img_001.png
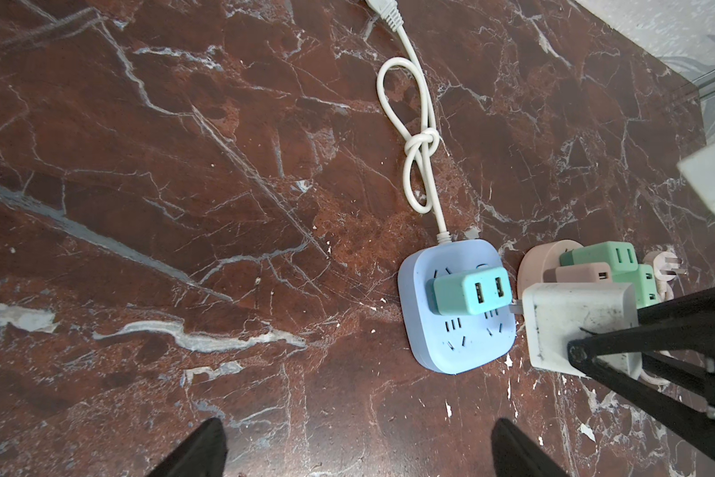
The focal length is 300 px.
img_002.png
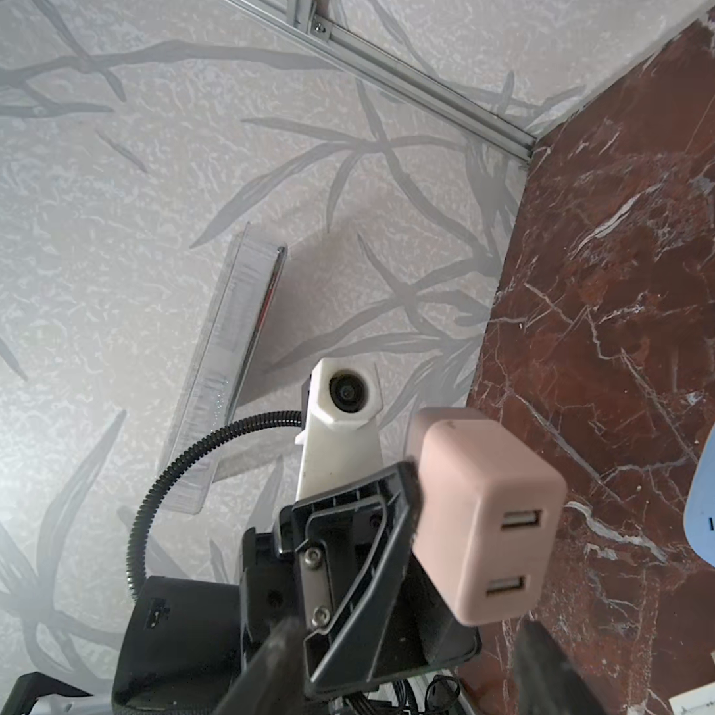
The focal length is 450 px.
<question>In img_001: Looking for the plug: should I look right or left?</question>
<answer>right</answer>
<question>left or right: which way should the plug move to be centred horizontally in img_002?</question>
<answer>left</answer>
